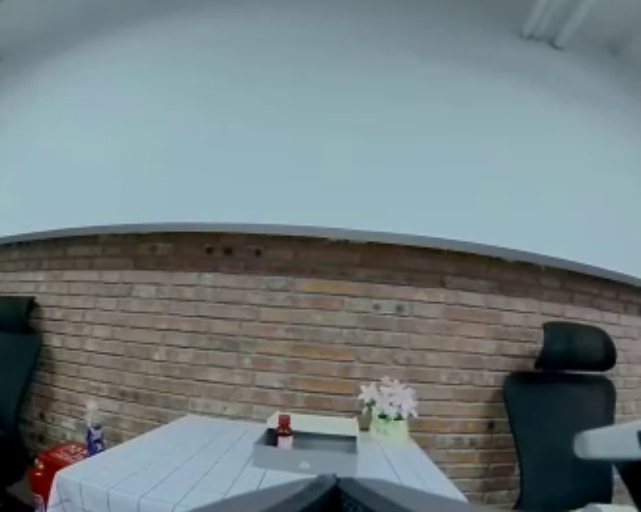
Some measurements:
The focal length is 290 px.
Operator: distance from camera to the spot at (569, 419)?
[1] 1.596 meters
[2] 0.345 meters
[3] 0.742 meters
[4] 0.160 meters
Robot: 3
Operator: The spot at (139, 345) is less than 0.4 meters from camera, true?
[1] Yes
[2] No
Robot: 2
